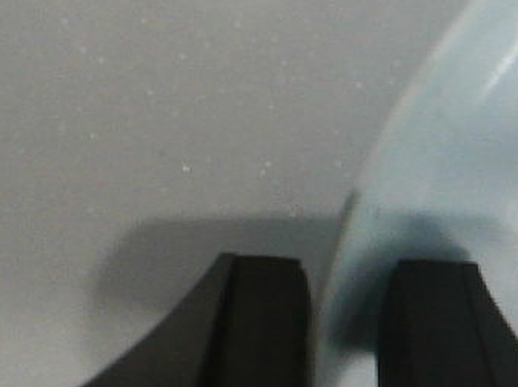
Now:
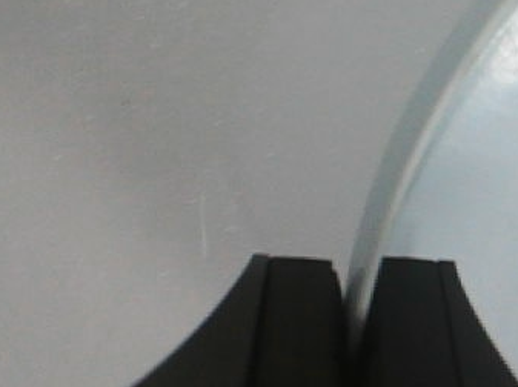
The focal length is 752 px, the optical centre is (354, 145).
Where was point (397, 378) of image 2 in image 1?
on the gripper
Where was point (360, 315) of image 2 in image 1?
on the gripper
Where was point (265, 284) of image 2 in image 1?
on the gripper
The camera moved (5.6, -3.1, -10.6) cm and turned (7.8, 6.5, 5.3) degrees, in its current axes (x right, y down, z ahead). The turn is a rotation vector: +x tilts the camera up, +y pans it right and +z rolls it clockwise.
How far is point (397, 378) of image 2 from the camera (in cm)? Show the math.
In image 1: it moves with the camera, so can't triangulate
Estimated depth ≈ 8.6 cm
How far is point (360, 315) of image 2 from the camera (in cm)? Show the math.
In image 1: it moves with the camera, so can't triangulate
Estimated depth ≈ 10.7 cm
